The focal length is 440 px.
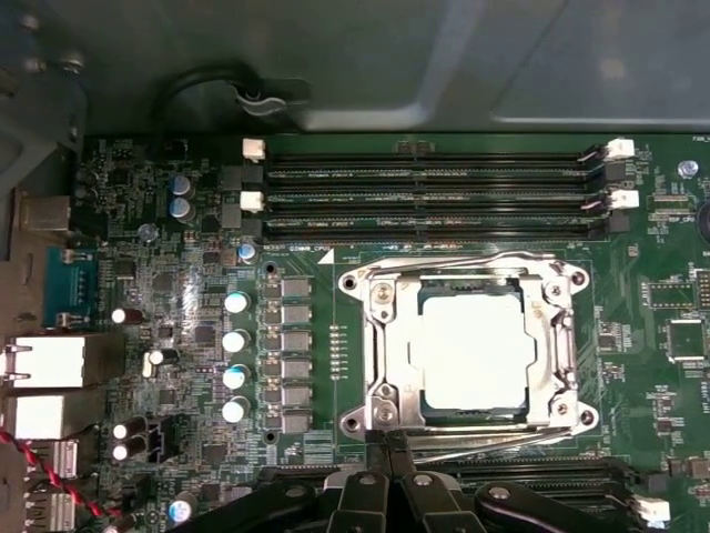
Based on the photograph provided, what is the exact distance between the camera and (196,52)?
13.4 centimetres

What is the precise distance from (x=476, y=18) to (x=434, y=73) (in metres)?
0.03

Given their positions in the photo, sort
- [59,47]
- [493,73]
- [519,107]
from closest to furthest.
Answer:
[59,47] < [493,73] < [519,107]

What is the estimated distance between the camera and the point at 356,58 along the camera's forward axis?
0.458ft

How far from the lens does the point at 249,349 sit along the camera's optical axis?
17.4cm

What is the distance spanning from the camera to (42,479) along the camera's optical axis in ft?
0.50

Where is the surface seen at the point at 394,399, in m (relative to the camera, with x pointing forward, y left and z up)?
(0.169, -0.016, -0.049)

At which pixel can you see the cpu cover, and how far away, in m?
(553, 332), 0.172 m

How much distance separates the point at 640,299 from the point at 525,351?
0.06 metres

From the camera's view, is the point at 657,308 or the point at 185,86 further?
the point at 657,308

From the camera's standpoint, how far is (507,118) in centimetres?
17.8

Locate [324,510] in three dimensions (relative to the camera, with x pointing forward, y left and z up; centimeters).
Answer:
(10.2, 0.7, -5.6)

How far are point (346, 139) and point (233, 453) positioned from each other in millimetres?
134

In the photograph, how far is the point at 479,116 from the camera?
0.17 meters

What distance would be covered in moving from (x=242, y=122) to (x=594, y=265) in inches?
6.12

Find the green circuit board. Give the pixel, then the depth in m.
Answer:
(200, 222), 0.178 m

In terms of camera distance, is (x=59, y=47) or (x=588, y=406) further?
(x=588, y=406)

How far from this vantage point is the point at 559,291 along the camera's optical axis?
0.17m

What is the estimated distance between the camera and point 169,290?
0.17 metres
